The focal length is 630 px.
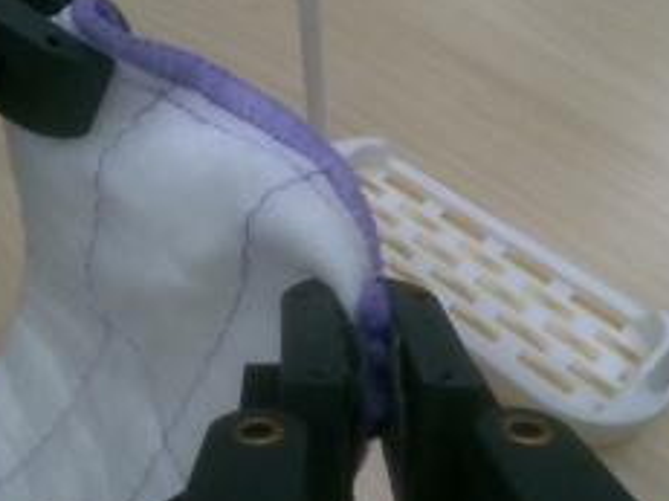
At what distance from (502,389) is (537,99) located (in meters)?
0.180

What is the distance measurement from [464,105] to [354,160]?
0.289 ft

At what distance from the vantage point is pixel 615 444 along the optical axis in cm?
22.2

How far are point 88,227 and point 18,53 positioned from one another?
0.114 feet

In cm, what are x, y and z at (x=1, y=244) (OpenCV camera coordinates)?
(-15.2, -0.3, 27.7)

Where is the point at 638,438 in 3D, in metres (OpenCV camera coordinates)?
(0.109, 0.068, 0.228)

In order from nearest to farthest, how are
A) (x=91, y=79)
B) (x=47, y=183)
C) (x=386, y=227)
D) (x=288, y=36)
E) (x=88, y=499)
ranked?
(x=91, y=79)
(x=47, y=183)
(x=88, y=499)
(x=386, y=227)
(x=288, y=36)

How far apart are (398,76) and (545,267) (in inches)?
5.80

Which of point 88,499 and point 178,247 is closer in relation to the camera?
point 178,247

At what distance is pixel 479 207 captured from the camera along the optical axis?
0.968 feet

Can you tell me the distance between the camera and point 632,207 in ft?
0.970

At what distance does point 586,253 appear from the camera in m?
0.279

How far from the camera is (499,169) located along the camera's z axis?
0.310m

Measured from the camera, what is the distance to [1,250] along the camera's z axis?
27.5 centimetres

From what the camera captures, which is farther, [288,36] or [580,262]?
[288,36]

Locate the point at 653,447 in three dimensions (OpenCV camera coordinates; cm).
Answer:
(11.3, 7.0, 22.6)

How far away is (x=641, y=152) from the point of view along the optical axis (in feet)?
1.042

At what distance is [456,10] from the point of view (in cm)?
39.0

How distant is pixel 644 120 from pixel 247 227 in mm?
291

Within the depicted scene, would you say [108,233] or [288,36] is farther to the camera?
[288,36]

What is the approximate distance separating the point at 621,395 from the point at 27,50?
0.656ft

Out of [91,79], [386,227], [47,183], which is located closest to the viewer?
[91,79]

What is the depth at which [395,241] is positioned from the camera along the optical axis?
26.8 centimetres
